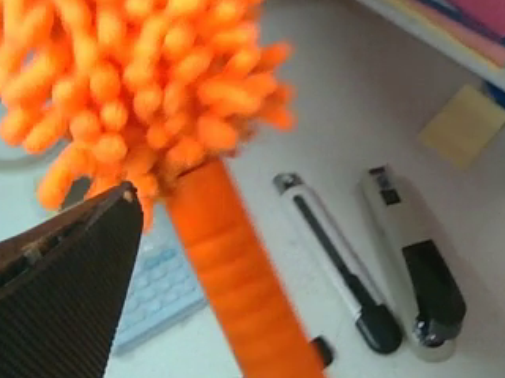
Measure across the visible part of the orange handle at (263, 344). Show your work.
True span: about 2.3 cm
Endpoints: (236, 358), (300, 327)
Apparent span = sqrt((300 - 236)^2 + (358 - 327)^2) = 71 px
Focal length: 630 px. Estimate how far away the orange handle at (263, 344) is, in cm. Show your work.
Distance from the camera = focal length * true span / apparent span = 630 * 2.3 / 71 = 20.4 cm
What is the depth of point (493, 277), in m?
0.493
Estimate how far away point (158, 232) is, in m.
0.480
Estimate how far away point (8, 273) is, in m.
0.091
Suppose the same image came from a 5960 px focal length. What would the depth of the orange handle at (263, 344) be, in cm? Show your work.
Distance from the camera = focal length * true span / apparent span = 5960 * 2.3 / 71 = 193.1 cm
